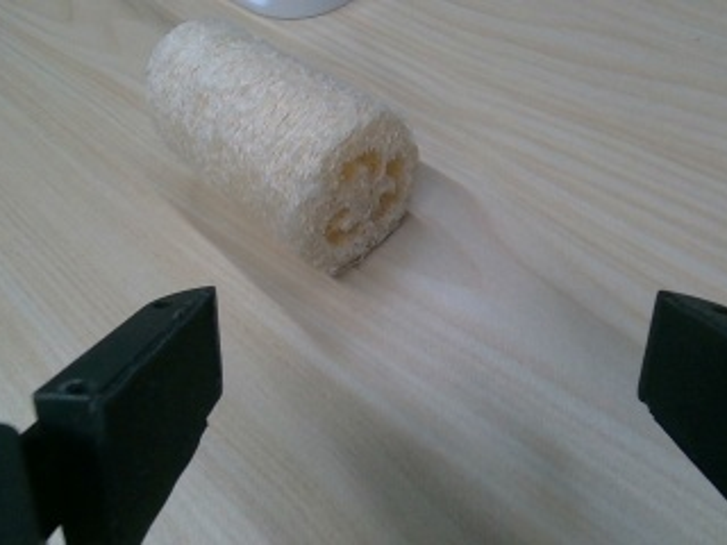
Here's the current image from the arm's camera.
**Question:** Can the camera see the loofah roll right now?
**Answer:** Yes

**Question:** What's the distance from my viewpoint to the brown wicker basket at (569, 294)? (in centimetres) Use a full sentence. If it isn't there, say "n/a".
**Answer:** n/a

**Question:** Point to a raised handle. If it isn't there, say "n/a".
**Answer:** n/a

